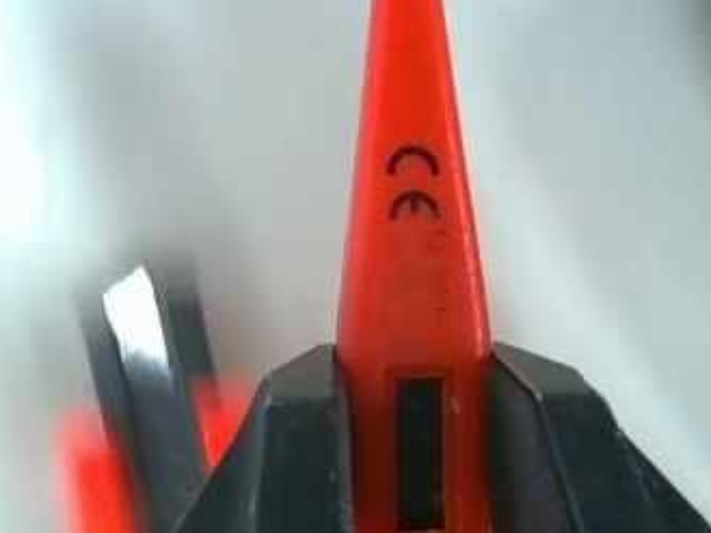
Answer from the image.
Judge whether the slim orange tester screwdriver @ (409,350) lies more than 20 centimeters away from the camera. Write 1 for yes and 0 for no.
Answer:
0
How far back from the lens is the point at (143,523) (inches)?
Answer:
Approximately 5.1 inches
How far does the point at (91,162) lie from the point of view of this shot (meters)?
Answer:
Approximately 0.142 meters
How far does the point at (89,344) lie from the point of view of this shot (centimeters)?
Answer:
Approximately 13.7 centimeters
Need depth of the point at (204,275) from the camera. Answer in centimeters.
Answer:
Approximately 13.9 centimeters
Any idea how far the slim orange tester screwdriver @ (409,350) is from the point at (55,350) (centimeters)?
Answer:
Approximately 7.3 centimeters
